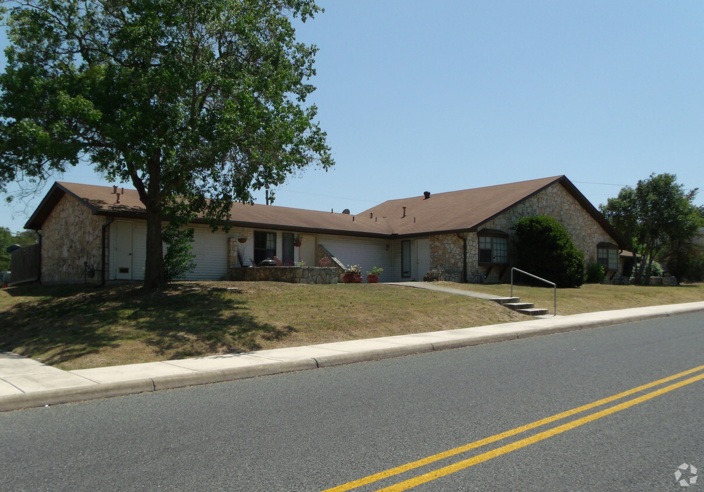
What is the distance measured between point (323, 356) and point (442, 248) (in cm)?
1713

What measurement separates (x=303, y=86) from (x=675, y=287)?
968 inches

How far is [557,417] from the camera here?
20.1 ft

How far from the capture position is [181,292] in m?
16.5

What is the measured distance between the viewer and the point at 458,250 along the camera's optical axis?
2569 centimetres

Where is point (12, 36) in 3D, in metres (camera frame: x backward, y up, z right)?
(-14.51, 5.36, -8.67)

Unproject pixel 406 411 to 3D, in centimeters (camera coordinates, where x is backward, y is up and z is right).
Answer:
(-647, -188, 62)

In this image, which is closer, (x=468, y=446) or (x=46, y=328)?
(x=468, y=446)

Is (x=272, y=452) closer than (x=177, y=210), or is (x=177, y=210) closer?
(x=272, y=452)

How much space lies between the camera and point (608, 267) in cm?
3291

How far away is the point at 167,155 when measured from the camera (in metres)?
13.8

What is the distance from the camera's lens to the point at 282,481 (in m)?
4.36

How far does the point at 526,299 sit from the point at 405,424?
15373 millimetres

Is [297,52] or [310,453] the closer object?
[310,453]

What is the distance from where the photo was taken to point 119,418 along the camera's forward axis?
21.3 feet

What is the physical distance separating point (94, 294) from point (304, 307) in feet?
22.2

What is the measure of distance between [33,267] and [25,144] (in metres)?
13.6

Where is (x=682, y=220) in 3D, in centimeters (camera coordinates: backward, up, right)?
(-3253, 149, 1895)

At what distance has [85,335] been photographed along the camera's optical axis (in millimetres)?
11562

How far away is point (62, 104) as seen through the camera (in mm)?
12562

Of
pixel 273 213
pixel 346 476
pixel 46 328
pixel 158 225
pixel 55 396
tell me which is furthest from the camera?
pixel 273 213

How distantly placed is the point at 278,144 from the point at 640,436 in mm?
11131

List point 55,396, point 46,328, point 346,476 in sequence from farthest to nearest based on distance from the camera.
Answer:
point 46,328 > point 55,396 > point 346,476
